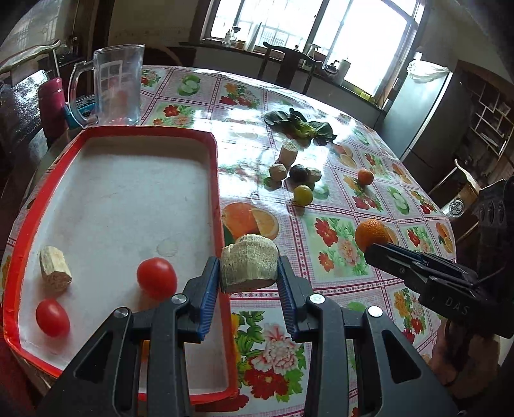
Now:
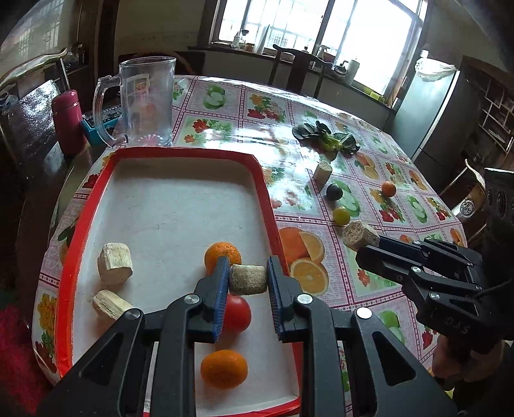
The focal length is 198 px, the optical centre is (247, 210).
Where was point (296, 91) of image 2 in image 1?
[282, 87]
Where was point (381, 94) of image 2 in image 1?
[372, 94]
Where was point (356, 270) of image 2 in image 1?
[317, 253]
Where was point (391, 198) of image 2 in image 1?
[368, 186]
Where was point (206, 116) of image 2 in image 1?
[178, 102]
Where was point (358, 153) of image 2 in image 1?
[334, 142]
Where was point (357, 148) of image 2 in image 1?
[334, 136]
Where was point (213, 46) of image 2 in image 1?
[204, 43]
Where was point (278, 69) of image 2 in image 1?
[267, 66]
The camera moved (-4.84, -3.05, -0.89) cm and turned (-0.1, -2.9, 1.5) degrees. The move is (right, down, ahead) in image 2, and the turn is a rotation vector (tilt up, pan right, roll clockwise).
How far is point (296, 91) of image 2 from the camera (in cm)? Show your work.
In image 1: (282, 87)
Lens distortion: too large to triangulate
Depth ~ 126.9 cm
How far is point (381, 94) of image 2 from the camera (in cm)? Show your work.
In image 1: (372, 94)
Lens distortion: too large to triangulate
Depth ~ 132.6 cm
